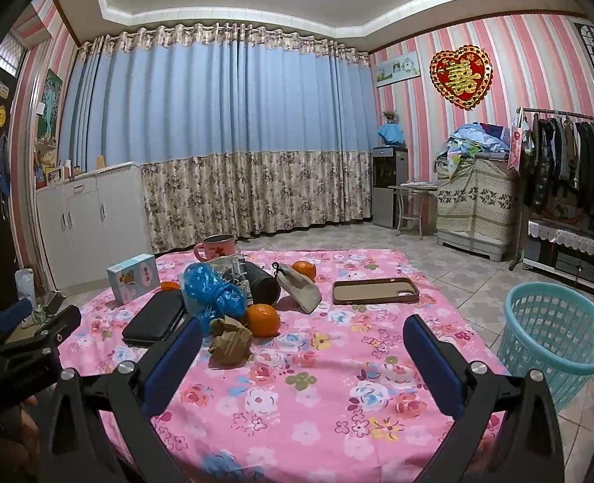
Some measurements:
<question>What depth would a depth sensor at the camera report for the table located at <320, 401> in m?</question>
<answer>About 0.19 m from the camera.</answer>
<question>What depth would a depth sensor at the camera report for pixel <323, 178> in m?</question>
<answer>About 2.87 m from the camera.</answer>
<question>What depth would a depth sensor at the camera report for pixel <445, 161> in m?</question>
<answer>About 1.83 m from the camera.</answer>
